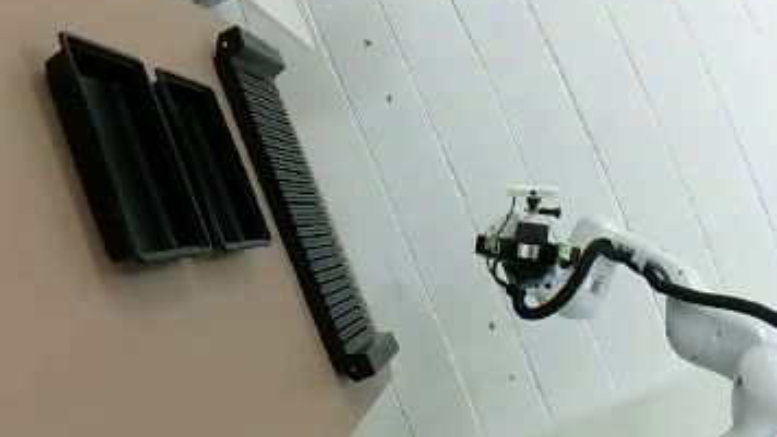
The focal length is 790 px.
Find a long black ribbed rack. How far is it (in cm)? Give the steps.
Pixel: (249, 64)
Endpoints: (232, 28), (372, 374)
Apparent size = √((372 − 232)² + (374 − 28)²) = 373 px
Physical size ≈ 47.7 cm
Distance = focal length × physical size / apparent size = 790 × 47.7 / 373 = 101.0 cm
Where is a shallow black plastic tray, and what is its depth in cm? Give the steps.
Pixel: (186, 95)
Endpoints: (178, 74), (245, 247)
Apparent size = √((245 − 178)² + (247 − 74)²) = 186 px
Physical size ≈ 19.0 cm
Distance = focal length × physical size / apparent size = 790 × 19.0 / 186 = 80.7 cm
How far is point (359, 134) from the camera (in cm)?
219.5
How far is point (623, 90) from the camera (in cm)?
202.4
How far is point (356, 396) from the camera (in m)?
1.01
